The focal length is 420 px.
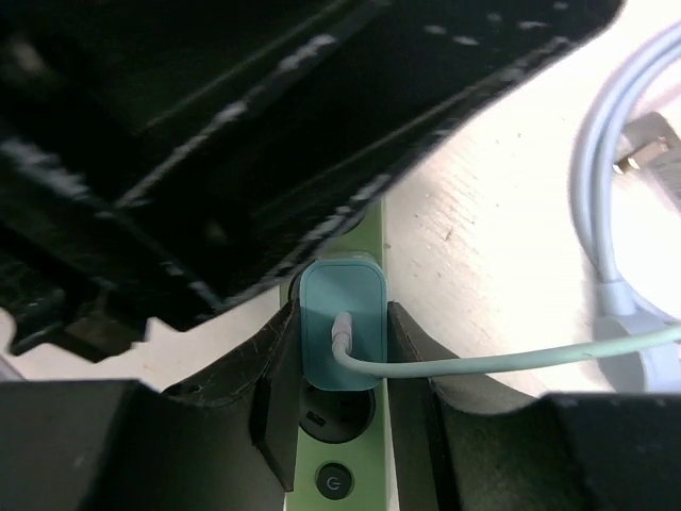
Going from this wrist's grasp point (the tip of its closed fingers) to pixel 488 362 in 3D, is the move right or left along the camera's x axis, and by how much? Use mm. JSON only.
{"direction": "right", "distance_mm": 31}

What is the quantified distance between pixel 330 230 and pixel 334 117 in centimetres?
1.7

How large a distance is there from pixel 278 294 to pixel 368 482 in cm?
9.6

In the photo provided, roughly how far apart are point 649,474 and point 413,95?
0.052 meters

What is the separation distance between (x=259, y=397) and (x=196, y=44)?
5.7 cm

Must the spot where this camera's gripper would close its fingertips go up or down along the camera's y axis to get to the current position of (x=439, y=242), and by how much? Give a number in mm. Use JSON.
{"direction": "up", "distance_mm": 28}

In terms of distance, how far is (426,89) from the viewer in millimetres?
61

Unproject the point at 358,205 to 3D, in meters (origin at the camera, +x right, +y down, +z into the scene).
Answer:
(0.001, -0.009, 0.066)

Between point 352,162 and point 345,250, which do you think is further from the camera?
point 345,250

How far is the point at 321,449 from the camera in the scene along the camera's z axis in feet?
0.571

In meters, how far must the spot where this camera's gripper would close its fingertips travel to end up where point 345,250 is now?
0.035

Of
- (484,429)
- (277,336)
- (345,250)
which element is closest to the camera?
(484,429)

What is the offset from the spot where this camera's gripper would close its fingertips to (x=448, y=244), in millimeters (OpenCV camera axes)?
(49, -26, 52)

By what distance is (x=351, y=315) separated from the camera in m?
0.135

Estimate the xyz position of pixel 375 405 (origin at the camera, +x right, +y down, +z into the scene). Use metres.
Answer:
(0.011, 0.059, 0.171)

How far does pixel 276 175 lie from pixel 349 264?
0.073 m

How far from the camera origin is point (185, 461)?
50 millimetres

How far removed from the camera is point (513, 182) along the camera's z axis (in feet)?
0.645

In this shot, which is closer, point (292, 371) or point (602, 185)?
point (292, 371)

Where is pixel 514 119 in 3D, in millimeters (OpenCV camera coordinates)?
(78, -67, 195)

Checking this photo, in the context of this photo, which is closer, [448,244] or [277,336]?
[277,336]

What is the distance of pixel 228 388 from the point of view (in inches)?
2.94

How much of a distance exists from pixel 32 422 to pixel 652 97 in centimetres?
23.9

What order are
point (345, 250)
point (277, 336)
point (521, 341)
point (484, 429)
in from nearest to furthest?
point (484, 429)
point (277, 336)
point (345, 250)
point (521, 341)

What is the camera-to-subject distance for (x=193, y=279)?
0.057m

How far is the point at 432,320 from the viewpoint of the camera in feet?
0.668

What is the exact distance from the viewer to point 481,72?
6.2 cm
